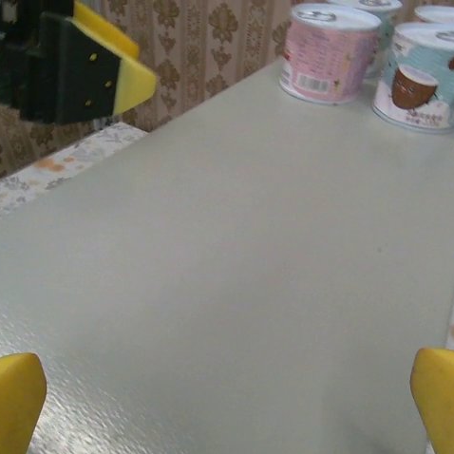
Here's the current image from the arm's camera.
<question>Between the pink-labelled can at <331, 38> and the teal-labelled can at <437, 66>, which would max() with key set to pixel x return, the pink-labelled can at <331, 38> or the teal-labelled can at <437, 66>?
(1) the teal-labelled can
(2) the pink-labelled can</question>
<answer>(1)</answer>
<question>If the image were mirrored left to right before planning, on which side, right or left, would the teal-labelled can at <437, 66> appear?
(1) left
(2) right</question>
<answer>(1)</answer>
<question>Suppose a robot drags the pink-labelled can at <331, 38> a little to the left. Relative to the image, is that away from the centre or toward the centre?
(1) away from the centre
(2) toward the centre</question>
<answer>(2)</answer>
